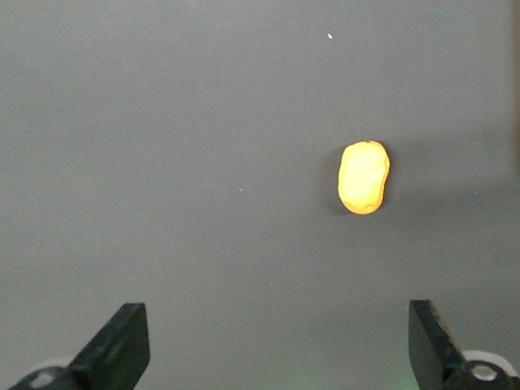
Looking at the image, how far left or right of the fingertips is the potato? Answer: right by 7.5 cm
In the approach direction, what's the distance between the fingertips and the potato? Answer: approx. 37.4 cm
